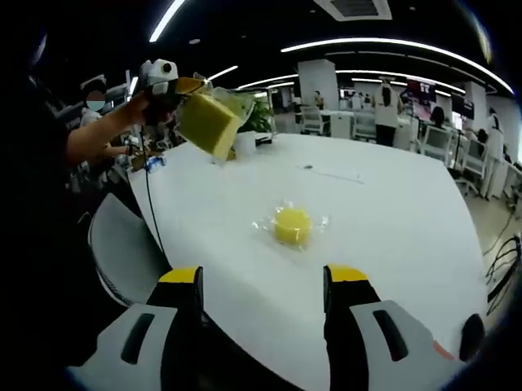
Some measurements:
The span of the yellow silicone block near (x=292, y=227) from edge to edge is seven centimetres.
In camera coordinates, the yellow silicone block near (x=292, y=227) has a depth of thirty-four centimetres.
